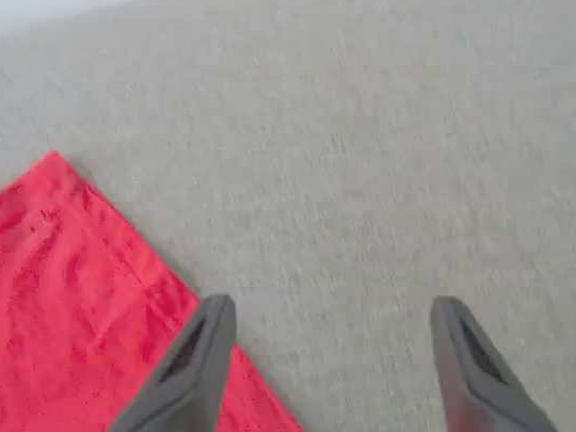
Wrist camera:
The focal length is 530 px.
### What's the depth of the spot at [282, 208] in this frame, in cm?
26.9 centimetres.

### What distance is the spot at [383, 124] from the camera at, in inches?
11.5 inches.

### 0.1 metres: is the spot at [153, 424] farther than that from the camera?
No.

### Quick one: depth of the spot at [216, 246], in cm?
26.2 centimetres.

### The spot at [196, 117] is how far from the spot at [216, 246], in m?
0.097 metres.

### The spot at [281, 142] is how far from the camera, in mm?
297 millimetres.

